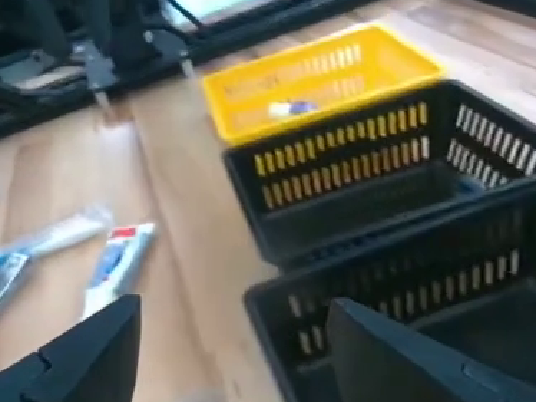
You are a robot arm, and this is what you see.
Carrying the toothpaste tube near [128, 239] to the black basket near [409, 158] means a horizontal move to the right in the frame.
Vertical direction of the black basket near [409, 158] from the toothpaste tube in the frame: up
